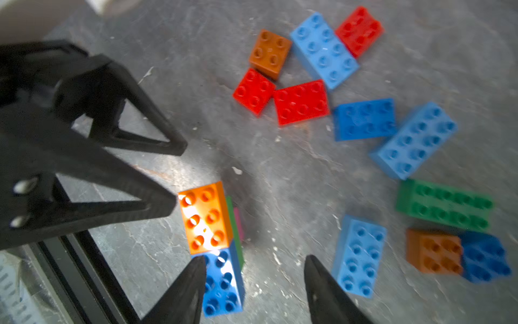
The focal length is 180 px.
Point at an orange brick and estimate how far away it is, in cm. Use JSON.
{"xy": [207, 225], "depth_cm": 14.2}
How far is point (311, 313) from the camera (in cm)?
8.7
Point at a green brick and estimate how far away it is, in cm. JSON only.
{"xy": [436, 203], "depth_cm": 16.2}
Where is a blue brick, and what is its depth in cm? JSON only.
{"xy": [322, 54], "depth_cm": 16.6}
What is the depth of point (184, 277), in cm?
7.7
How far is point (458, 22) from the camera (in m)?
0.18
